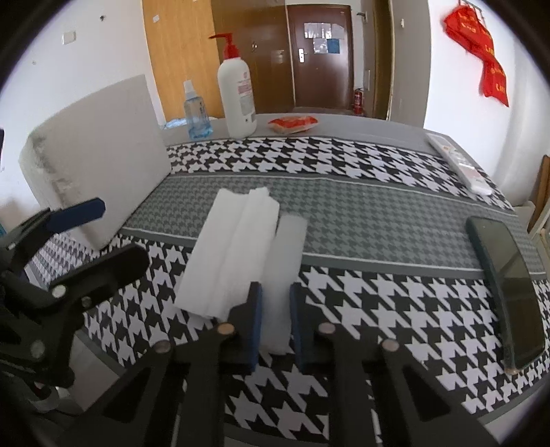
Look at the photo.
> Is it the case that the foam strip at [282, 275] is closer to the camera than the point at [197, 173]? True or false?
True
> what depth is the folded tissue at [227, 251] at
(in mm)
145 mm from the camera.
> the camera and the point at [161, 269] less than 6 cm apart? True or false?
False
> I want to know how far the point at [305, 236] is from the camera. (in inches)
The depth is 6.3 in.
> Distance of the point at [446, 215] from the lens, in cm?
Estimated at 16.6 cm.
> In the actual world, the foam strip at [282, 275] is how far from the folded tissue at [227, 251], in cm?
About 4.2 cm.
